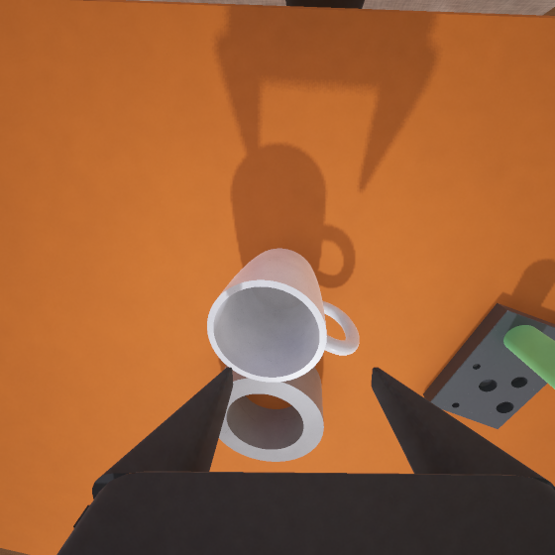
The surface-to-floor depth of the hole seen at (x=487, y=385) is 0.7cm.
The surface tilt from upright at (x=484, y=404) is 90°.
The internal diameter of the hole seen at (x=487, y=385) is 1.5cm.
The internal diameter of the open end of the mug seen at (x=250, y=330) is 6.7cm.
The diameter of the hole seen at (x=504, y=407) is 1.5cm.
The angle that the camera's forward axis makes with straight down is 23°.
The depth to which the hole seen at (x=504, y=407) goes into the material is 0.9cm.
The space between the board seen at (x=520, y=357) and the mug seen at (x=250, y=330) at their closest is 11.9cm.
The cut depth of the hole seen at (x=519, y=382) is 0.7cm.
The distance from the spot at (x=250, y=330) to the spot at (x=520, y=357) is 21.9cm.
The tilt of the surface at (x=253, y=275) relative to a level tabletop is 90°.
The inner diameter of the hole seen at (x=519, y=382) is 1.3cm.
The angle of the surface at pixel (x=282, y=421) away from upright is 0°.
